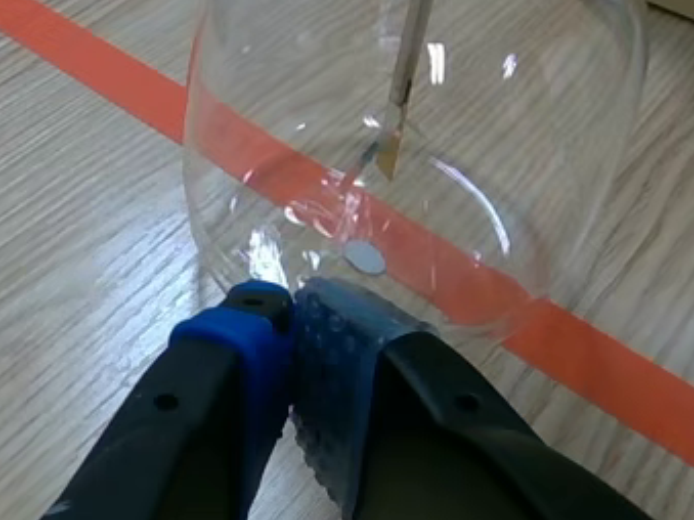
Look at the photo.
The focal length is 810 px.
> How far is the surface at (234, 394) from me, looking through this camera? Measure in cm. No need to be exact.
About 10 cm.
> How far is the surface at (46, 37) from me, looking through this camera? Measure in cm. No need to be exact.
About 26 cm.
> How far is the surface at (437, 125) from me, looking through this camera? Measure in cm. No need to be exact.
About 15 cm.
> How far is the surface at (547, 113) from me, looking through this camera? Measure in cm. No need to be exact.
About 15 cm.
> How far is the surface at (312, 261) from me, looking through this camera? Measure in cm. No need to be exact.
About 16 cm.
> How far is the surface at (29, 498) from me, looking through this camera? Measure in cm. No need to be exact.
About 16 cm.
